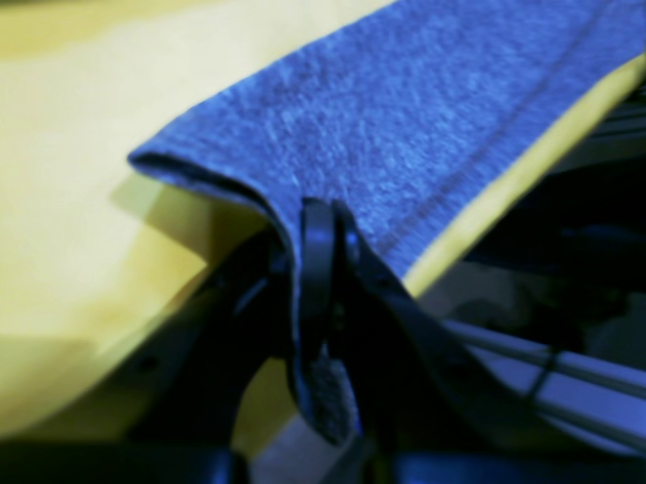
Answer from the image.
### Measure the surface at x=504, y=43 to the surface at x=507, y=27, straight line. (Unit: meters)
0.008m

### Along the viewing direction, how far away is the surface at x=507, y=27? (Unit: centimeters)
18.0cm

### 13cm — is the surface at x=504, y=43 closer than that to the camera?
no

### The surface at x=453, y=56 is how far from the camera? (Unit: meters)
0.162m

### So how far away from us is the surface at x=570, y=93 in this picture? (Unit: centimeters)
20.3cm

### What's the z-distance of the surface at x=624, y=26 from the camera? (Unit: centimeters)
22.6cm

